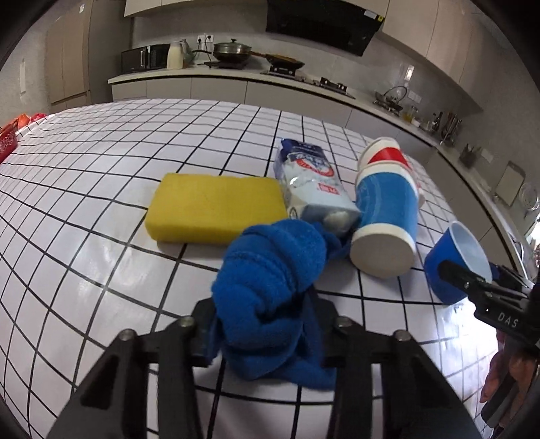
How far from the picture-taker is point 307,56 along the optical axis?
1271 millimetres

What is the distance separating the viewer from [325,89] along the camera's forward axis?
1114 millimetres

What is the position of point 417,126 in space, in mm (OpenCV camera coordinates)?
(1416, -963, 1327)

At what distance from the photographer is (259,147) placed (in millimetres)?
266

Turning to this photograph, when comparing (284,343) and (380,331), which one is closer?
(284,343)

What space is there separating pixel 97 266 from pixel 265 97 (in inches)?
56.76

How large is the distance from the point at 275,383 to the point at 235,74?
153.8 centimetres

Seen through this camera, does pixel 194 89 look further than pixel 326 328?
Yes

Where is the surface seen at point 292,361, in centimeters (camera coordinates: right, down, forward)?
(1.6, 7.5, 10.1)

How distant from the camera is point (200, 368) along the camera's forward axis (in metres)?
0.097

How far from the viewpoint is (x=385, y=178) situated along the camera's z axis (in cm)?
15.9

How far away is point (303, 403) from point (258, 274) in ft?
0.291

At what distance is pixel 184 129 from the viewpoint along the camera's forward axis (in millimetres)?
275

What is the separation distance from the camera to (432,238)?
217mm

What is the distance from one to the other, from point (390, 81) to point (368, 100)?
39.3 centimetres

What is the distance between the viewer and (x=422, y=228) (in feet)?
0.737

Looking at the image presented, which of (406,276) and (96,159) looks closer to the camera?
(406,276)
